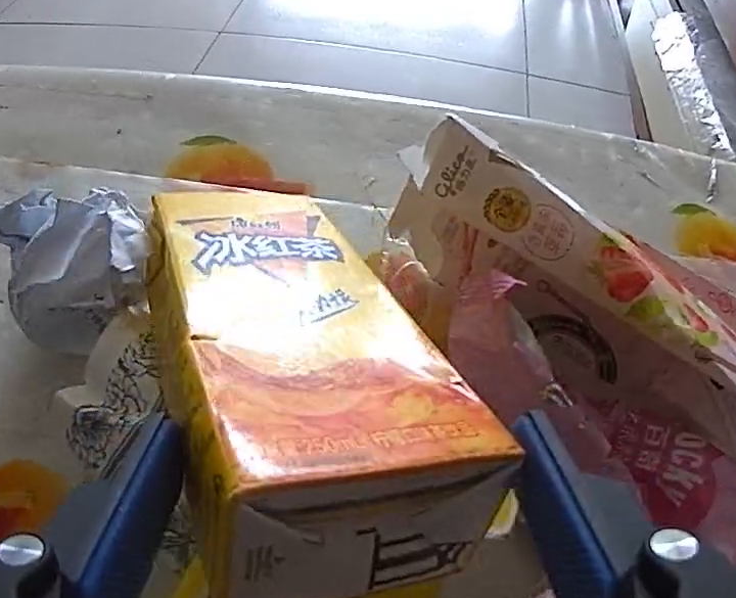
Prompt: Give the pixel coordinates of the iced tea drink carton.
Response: (312,400)

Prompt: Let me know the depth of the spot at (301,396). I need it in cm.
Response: 10.2 cm

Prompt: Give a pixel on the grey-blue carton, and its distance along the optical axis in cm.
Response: can't see any grey-blue carton

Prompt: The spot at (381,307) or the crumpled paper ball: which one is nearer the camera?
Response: the spot at (381,307)

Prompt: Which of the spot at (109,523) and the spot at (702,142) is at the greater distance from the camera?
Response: the spot at (702,142)

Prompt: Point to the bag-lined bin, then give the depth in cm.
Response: not in this picture

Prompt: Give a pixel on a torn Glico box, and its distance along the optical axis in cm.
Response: (567,257), 18.2 cm

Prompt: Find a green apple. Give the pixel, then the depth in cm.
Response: can't see any green apple

